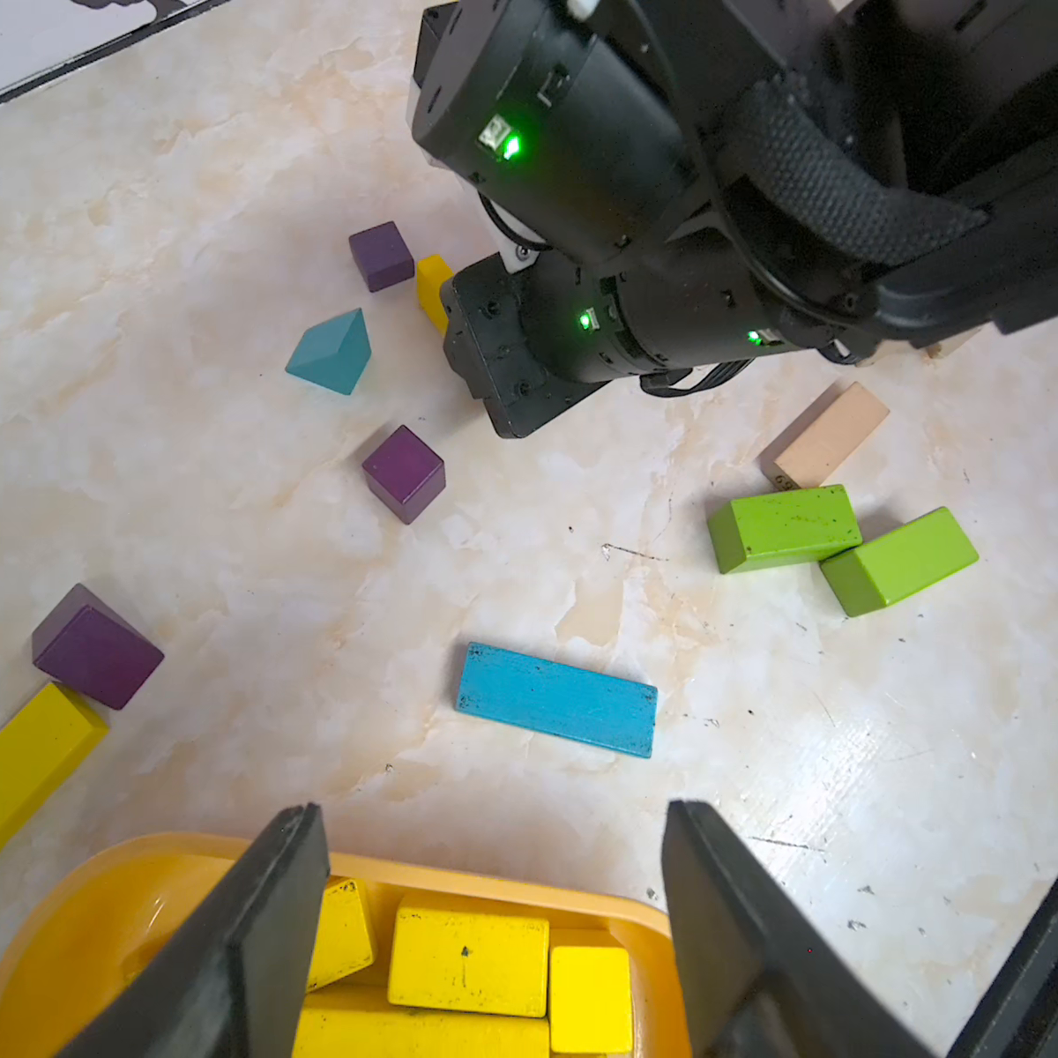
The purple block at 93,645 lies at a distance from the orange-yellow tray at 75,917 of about 10.0 cm.
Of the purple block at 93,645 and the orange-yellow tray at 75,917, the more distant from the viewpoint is the purple block.
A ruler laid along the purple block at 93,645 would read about 4.9 cm.
